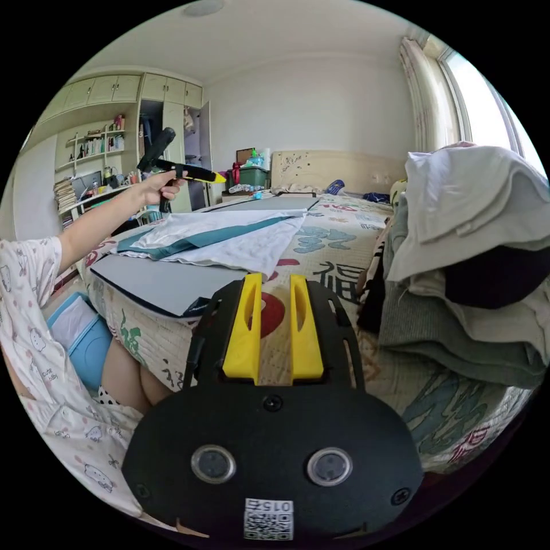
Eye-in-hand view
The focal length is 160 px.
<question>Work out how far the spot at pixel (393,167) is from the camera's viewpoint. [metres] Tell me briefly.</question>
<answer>1.72 m or so.</answer>
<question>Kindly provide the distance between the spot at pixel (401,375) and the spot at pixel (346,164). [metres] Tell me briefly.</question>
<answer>2.82 m</answer>
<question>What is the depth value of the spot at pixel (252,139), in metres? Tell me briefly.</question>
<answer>Depth: 2.26 m.</answer>
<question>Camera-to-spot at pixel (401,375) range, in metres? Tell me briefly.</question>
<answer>Its depth is about 0.13 m.</answer>
